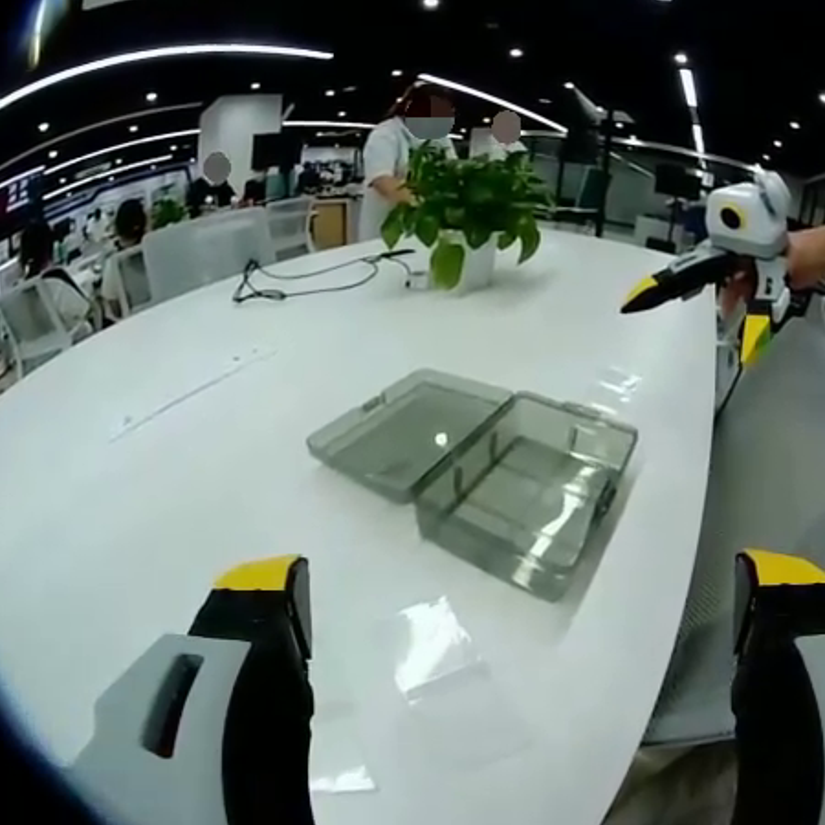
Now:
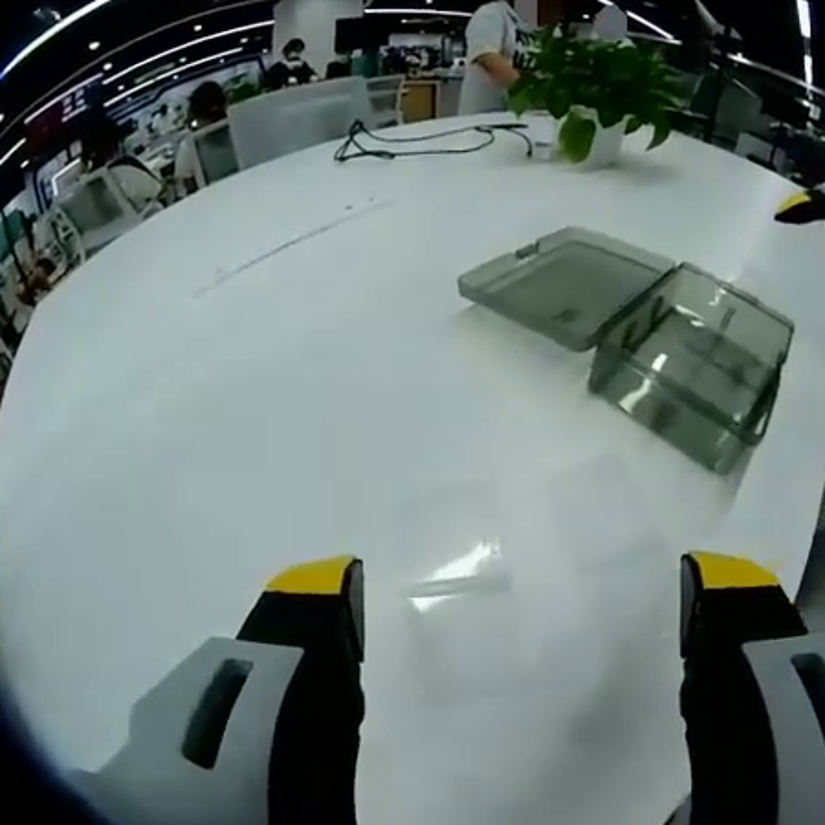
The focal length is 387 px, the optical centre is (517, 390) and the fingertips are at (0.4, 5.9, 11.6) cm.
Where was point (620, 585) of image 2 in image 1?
[450, 714]
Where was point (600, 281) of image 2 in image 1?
[440, 424]
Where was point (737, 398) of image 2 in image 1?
[570, 526]
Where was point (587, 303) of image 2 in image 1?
[417, 454]
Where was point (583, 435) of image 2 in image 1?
[414, 581]
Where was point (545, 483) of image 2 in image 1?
[374, 633]
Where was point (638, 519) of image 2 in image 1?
[467, 656]
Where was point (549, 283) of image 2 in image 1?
[390, 434]
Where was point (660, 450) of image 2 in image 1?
[492, 585]
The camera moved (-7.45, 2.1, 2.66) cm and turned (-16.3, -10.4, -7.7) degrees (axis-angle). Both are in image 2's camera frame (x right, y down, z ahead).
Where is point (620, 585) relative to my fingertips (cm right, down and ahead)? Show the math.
Match in image 1: (450, 714)
Lens distortion: too large to triangulate
Depth by eye: about 16.8 cm
Right of the camera: about 5.0 cm
Down from the camera: about 9.6 cm
Offset = (right, down, depth) - fingertips = (5.0, 9.6, 16.8) - (0.4, 5.9, 11.6) = (4.6, 3.7, 5.2) cm
Would the fingertips close on that exact spot? no
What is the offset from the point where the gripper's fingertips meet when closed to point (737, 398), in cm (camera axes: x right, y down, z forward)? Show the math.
Match in image 1: (570, 526)
Lens distortion: too large to triangulate
Depth by eye: about 26.1 cm
Right of the camera: about 16.8 cm
Down from the camera: about 0.6 cm
Offset = (right, down, depth) - fingertips = (16.8, 0.6, 26.1) - (0.4, 5.9, 11.6) = (16.4, -5.3, 14.5) cm
Would the fingertips close on that exact spot? no
